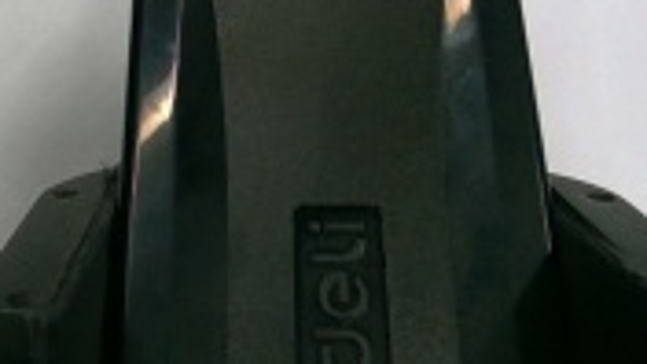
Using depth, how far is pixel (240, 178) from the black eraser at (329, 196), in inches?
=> Somewhere around 0.4 inches.
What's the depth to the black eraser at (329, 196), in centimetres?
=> The depth is 8.2 centimetres.
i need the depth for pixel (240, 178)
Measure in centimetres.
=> Roughly 8.2 centimetres.
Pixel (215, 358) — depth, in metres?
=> Approximately 0.076 metres.
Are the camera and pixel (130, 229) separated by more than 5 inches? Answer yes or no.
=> no
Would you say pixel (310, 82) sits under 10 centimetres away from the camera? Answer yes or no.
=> yes
